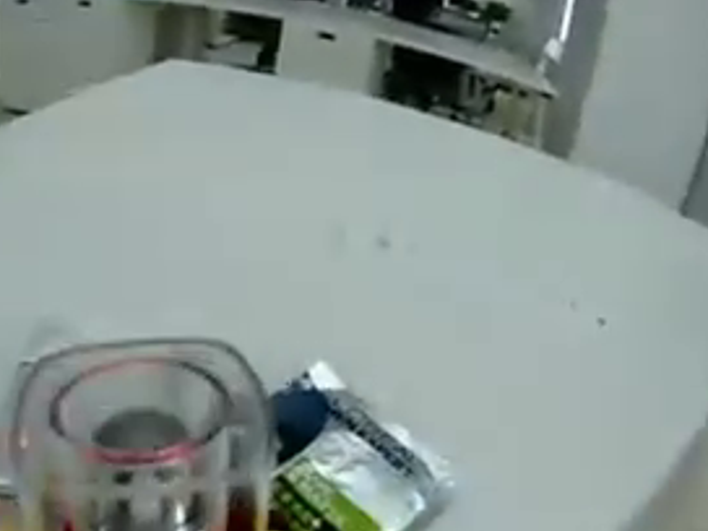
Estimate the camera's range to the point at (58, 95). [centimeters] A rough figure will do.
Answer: It's roughly 244 centimeters from the lens.
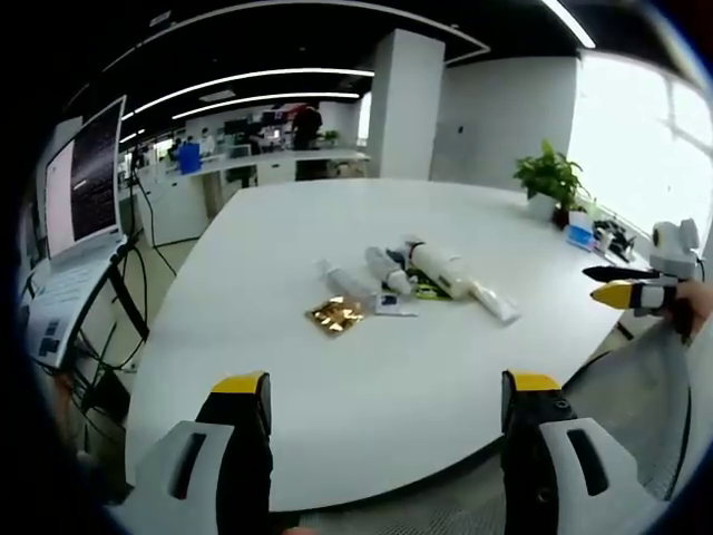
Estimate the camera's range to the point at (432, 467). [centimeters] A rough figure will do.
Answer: It's roughly 16 centimeters from the lens.
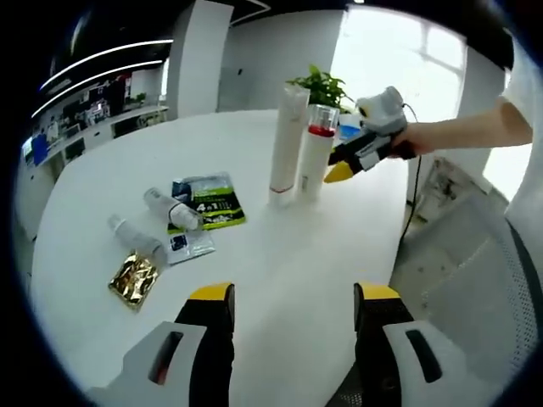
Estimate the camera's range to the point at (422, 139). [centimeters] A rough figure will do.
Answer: It's roughly 23 centimeters from the lens.
